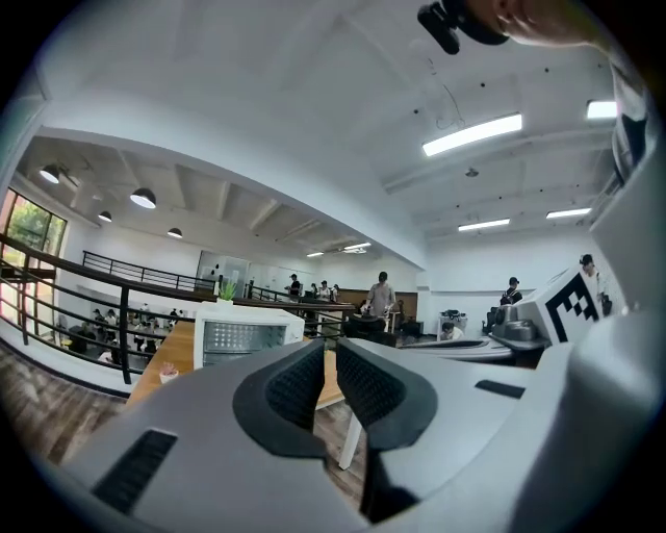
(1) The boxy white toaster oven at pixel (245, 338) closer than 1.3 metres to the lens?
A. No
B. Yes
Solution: B
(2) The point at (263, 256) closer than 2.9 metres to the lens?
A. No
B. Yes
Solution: A
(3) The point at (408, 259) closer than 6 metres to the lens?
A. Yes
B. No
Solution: A
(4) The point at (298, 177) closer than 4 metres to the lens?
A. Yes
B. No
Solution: A
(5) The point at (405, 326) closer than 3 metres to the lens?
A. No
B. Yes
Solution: A
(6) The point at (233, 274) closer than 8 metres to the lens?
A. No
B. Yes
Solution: B
